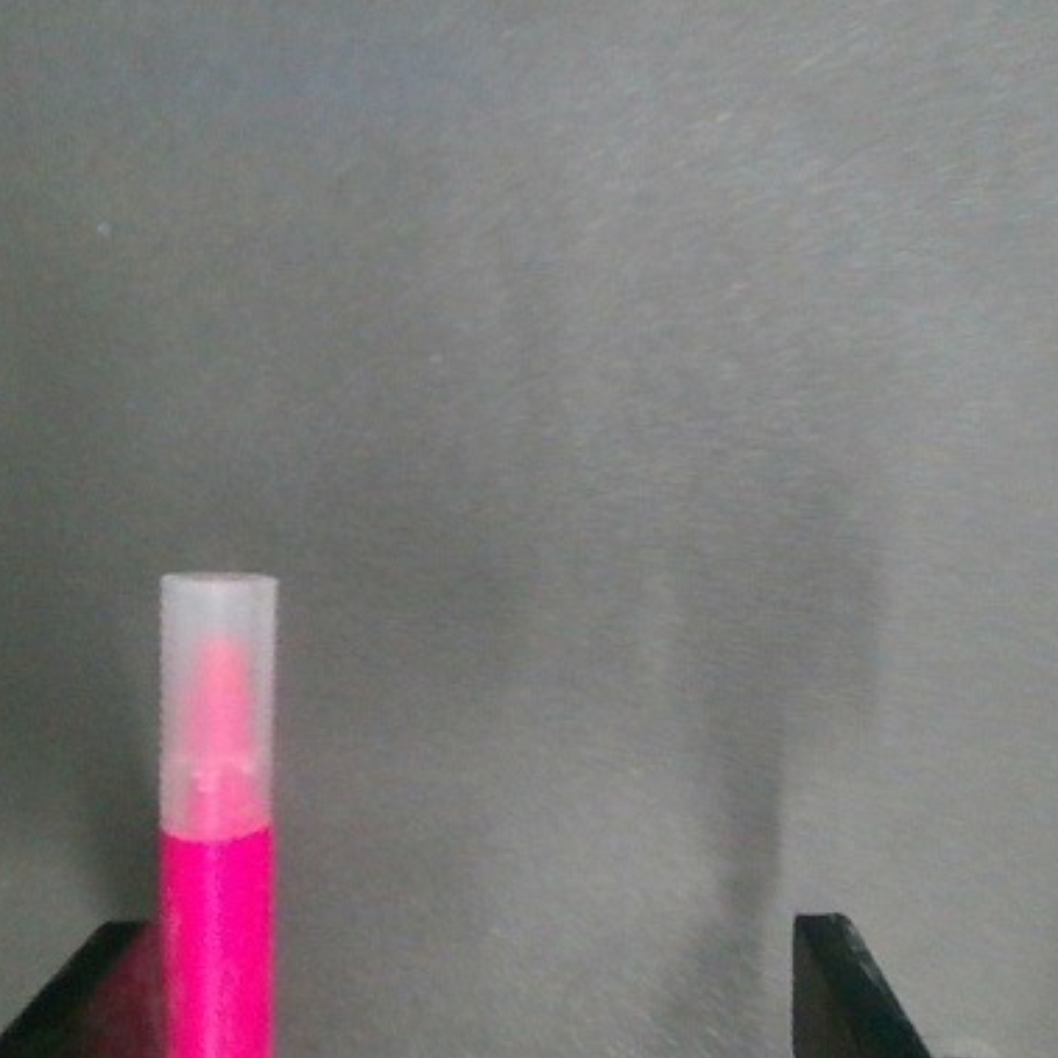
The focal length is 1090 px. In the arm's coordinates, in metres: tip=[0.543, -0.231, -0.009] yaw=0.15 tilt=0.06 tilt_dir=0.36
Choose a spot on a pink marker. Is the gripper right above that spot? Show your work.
Pink marker: pixel (216, 836)
Spot straight below the gripper: (482, 990)
Gap right in the picture ≈ -0.036 m
Gap up in the picture ≈ 0.030 m
Picture right, in the arm's axes = (cos(yaw), sin(yaw)) = (cos(0.15), sin(0.15)) = (0.989, 0.149)
Picture up, in the arm's axes = (-sin(yaw), cos(yaw)) = (-0.149, 0.989)
Move = gap right · picture right + gap up · picture up = -0.036 · (0.989, 0.149) + 0.030 · (-0.149, 0.989) = (-0.040, 0.024) m
Target = tip + move = (0.543, -0.231) + (-0.040, 0.024) = (0.503, -0.207) m
Length of the move = √((-0.040)² + 0.024²) = 0.047 m
Lined up (within 0.02 m)? 0.047 ≥ 0.02, so no
